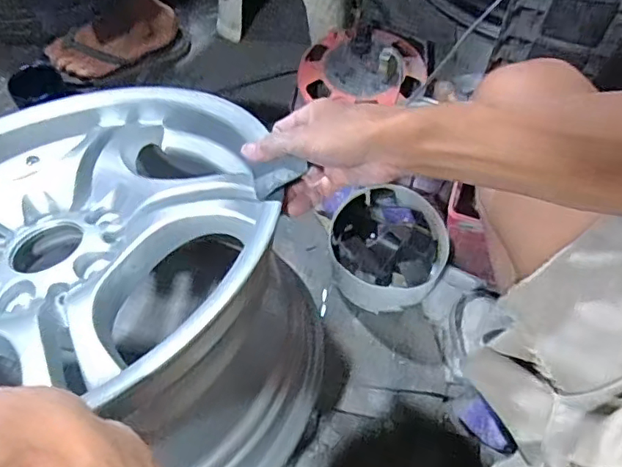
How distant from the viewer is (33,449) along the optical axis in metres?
0.281

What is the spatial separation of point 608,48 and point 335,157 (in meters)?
0.419

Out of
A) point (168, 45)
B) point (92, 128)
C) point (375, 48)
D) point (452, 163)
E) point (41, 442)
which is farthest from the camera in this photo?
point (168, 45)

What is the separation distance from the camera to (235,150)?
0.596 metres

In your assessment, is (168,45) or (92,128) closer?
(92,128)

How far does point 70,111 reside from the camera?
0.655 meters

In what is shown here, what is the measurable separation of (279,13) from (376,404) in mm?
661

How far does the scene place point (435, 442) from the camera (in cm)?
68.0

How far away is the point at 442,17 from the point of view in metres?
1.006

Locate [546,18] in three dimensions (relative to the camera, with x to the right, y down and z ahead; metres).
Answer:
(0.267, -0.244, 0.632)

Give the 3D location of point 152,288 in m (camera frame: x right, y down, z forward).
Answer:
(-0.218, 0.075, 0.773)

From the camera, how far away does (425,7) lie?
1.007m

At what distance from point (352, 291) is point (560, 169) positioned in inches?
14.97

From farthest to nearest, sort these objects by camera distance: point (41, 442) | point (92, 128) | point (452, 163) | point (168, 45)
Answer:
point (168, 45) > point (92, 128) > point (452, 163) > point (41, 442)

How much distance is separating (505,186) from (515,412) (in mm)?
235

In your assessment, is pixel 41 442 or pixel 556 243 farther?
pixel 556 243

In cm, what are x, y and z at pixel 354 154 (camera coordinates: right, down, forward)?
(3.3, -5.9, 42.0)

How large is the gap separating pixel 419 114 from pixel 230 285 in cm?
19.4

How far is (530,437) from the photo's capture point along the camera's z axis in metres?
0.511

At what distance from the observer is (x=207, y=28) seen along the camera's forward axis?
100.2cm

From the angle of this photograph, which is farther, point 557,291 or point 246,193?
point 246,193

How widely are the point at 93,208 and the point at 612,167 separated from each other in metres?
0.459

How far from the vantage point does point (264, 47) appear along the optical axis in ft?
3.237
